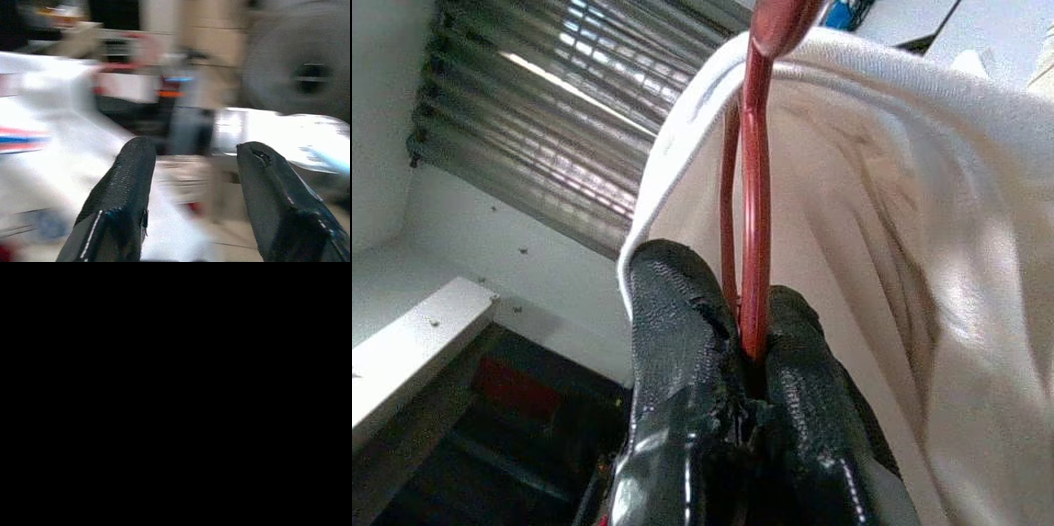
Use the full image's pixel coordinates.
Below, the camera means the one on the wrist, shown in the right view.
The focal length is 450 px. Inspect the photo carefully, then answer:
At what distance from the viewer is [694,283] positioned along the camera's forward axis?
0.249ft

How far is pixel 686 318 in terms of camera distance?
0.069m

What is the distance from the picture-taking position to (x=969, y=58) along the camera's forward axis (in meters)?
0.496

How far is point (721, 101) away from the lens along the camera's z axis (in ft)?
0.311

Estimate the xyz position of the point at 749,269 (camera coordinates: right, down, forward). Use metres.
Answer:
(0.007, 0.002, 0.071)

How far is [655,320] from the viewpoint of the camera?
72 mm

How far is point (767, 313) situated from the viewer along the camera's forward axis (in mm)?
69

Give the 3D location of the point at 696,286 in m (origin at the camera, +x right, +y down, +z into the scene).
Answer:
(-0.002, 0.005, 0.075)

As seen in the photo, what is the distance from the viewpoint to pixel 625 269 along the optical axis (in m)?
0.095

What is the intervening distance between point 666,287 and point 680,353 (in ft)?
0.054

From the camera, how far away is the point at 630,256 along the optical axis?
3.79 inches

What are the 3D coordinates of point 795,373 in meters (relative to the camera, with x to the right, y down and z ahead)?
(0.013, 0.017, 0.064)

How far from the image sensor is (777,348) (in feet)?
0.222
